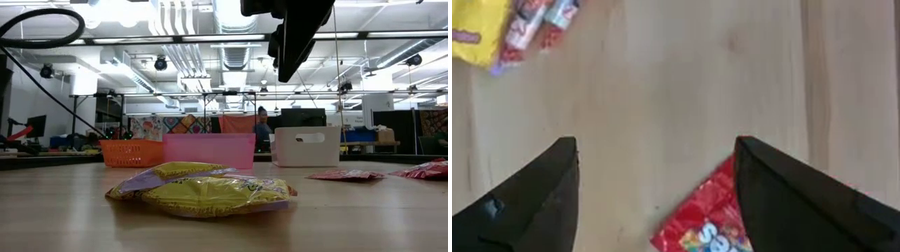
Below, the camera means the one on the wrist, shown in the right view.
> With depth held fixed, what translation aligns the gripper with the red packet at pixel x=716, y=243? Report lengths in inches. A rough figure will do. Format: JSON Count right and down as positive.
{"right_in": 1, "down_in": 4}
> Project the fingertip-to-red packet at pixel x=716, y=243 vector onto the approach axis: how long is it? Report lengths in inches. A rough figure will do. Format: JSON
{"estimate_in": 3}
